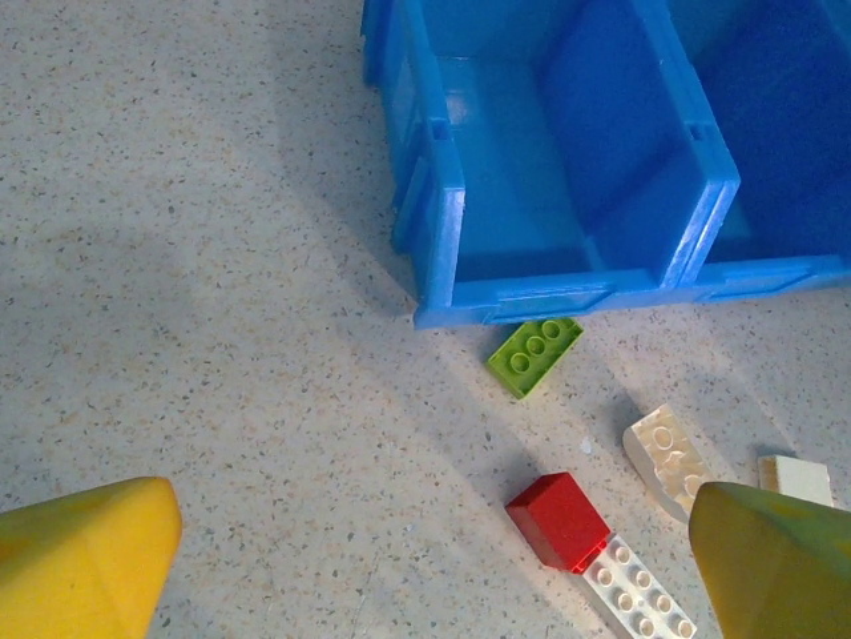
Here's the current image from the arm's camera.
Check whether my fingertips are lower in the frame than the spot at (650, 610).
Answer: No.
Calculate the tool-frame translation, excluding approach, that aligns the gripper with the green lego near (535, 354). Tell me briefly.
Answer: Move the gripper 62 millimetres right and 91 millimetres down.
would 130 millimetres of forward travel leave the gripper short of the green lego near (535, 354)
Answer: yes
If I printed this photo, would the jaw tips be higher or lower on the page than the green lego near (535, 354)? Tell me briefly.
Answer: The jaw tips are lower in the photo.
